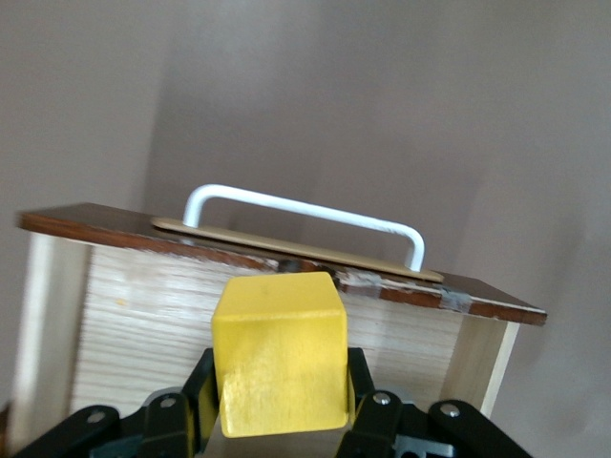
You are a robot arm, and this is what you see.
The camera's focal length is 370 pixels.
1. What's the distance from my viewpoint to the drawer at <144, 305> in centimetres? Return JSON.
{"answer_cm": 28}
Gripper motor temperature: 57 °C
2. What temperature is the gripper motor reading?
57 °C.
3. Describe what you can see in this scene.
A robot gripper with black fingers is holding a yellow block near the camera. Behind it is a pale wooden box-like structure, perhaps a drawer, with a dark brown edge and a white handle on the far side. The background is a plain greyish surface.
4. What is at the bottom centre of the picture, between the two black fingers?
A yellow block.
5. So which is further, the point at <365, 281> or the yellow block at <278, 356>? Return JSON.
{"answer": "point at <365, 281>"}
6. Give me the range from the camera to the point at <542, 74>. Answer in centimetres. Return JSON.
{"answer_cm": 40}
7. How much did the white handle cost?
The photo can't show that.
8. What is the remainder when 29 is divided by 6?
5.
